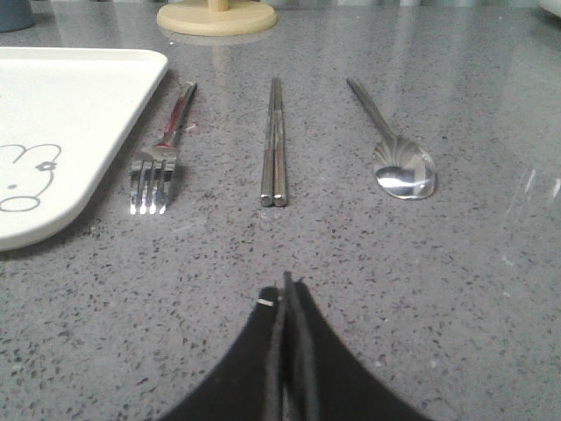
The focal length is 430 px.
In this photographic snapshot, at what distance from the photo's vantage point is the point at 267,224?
0.715 feet

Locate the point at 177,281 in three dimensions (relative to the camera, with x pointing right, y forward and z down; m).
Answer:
(-0.043, 0.186, 0.035)

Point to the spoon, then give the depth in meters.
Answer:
(394, 148), 0.281 meters

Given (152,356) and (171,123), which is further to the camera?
(171,123)

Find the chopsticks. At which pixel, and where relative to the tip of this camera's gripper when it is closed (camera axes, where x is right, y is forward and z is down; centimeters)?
(274, 145), offset (-0.5, 16.4, -6.8)

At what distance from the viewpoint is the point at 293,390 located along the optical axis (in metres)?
0.091

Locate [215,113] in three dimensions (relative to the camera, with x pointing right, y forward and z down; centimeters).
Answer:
(-4.7, 32.5, -6.5)

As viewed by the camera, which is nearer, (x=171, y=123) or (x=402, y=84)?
(x=171, y=123)

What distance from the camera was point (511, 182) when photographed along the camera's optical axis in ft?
0.826

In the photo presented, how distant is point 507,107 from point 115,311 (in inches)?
12.47

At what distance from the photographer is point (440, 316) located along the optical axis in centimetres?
17.2

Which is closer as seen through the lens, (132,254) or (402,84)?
(132,254)

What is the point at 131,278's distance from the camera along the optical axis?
0.187 m

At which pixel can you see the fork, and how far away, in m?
(162, 162), 0.244 m

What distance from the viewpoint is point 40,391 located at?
145 mm

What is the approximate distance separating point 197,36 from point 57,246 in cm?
35.6

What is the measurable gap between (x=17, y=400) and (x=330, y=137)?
22.4 centimetres

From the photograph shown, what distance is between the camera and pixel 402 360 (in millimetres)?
156

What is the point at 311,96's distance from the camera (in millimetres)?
355

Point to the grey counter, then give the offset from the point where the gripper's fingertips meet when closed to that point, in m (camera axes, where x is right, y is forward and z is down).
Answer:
(438,289), offset (0.065, 0.067, 0.006)

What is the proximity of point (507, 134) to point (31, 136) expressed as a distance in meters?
0.322
